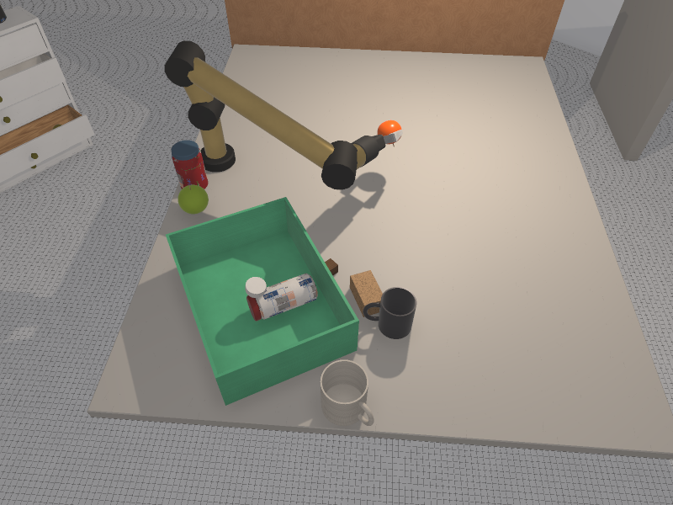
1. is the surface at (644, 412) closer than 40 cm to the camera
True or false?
False
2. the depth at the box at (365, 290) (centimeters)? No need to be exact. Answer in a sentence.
The depth is 118 cm.
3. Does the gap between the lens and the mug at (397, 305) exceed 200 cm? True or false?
False
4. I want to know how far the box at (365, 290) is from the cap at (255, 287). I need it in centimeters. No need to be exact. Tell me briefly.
Best guess: 25 cm.
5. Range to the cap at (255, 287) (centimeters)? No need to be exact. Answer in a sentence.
That's 114 cm.
